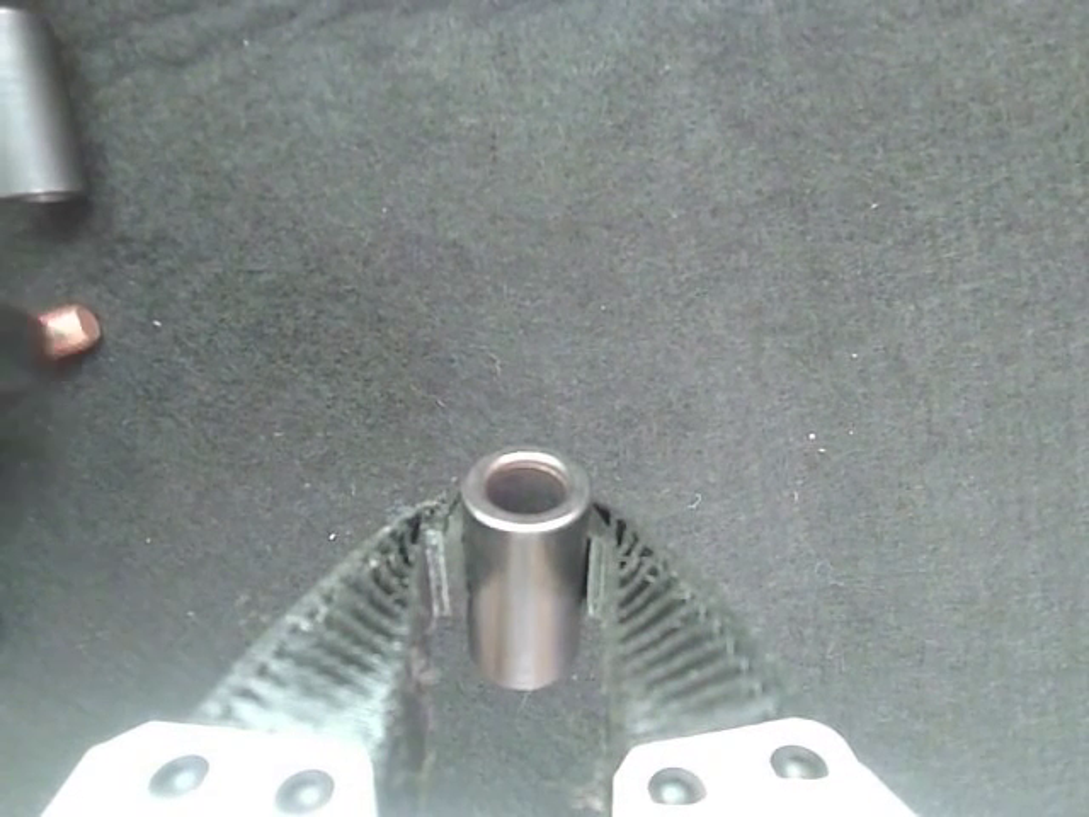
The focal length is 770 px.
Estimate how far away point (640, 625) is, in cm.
9.9
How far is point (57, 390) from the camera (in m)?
0.175
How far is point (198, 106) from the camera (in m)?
0.161
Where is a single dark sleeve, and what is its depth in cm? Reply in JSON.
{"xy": [524, 596], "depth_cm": 11.8}
